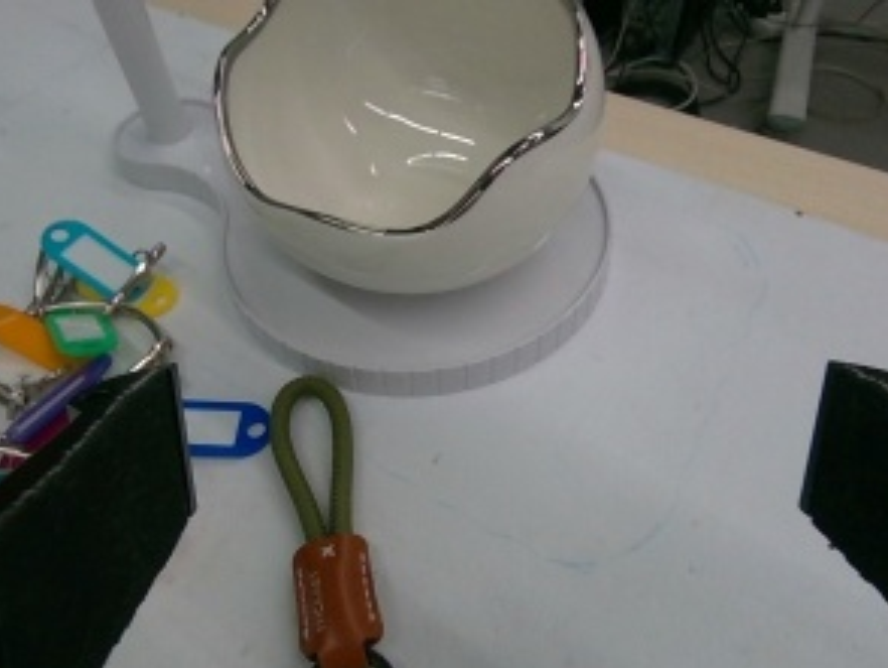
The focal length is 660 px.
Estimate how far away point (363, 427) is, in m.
0.24
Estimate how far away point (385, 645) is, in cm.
19.3
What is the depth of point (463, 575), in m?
0.20
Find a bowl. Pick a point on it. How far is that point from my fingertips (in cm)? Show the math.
Where the fingertips would meet: pixel (477, 412), depth ≈ 11.2 cm
Bowl: pixel (409, 110), depth ≈ 27.3 cm
Ahead = object depth − fingertip depth = 27.3 − 11.2 = 16.1 cm
Right of the fingertips ≈ -1.5 cm
Down from the fingertips ≈ -11.4 cm
Straight-line distance = √(ahead² + right² + down²) = √(16.1² + (-1.5)² + (-11.4)²) = 19.8 cm
